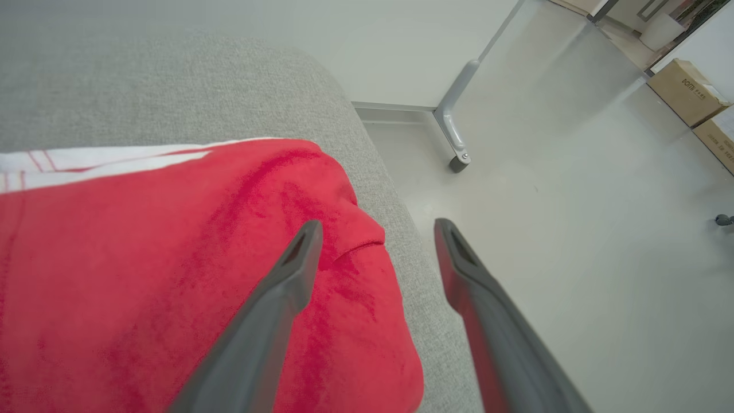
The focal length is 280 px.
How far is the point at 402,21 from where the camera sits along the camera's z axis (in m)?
0.605

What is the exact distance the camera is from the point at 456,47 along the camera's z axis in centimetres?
73.4

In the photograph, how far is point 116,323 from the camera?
0.426 ft

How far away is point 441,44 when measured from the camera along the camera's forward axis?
70.2 centimetres

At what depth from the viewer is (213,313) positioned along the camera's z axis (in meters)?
0.151

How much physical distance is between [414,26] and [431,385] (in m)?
0.689

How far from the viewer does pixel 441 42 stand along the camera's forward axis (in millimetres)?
696

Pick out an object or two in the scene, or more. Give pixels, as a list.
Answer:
- metal leg (456,132)

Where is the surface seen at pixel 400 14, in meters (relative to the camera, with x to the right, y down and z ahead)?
(0.074, -0.403, 0.589)

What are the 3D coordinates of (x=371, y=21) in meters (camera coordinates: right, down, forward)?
(0.011, -0.378, 0.575)

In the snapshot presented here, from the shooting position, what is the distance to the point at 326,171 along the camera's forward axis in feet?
0.666

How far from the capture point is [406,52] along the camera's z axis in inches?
26.83
